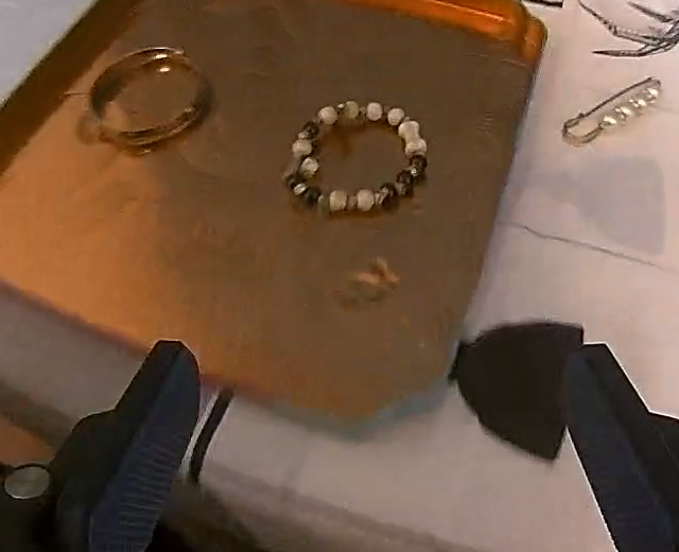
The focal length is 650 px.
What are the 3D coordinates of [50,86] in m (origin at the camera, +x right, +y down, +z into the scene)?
(-0.159, -0.098, 0.321)

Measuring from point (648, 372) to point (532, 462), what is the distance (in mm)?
60

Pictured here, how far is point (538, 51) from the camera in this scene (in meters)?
0.310

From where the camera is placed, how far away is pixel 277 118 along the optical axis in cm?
30.8

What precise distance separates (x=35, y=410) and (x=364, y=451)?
0.426 ft

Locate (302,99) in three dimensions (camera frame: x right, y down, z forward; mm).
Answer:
(-19, -87, 314)

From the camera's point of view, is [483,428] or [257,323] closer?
[483,428]

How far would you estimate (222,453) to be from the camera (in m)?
0.227

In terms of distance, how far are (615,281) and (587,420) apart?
16.6cm

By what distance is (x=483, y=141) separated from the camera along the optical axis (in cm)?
29.5

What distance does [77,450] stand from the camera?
89 millimetres

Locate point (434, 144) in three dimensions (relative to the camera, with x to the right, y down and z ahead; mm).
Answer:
(44, -60, 295)

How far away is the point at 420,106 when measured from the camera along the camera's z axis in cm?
30.9

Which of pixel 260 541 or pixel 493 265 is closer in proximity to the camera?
pixel 260 541

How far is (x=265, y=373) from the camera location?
24.1 cm

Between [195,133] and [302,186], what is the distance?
0.068 metres

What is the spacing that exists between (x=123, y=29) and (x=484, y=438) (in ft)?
0.978

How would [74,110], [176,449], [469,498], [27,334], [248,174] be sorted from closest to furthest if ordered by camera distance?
[176,449] → [469,498] → [27,334] → [248,174] → [74,110]

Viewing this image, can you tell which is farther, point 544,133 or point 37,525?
point 544,133

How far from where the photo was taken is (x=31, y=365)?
24.6cm

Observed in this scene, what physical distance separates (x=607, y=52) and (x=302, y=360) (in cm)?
23.8

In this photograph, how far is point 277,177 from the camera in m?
0.289

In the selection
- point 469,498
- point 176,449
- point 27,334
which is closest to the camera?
point 176,449
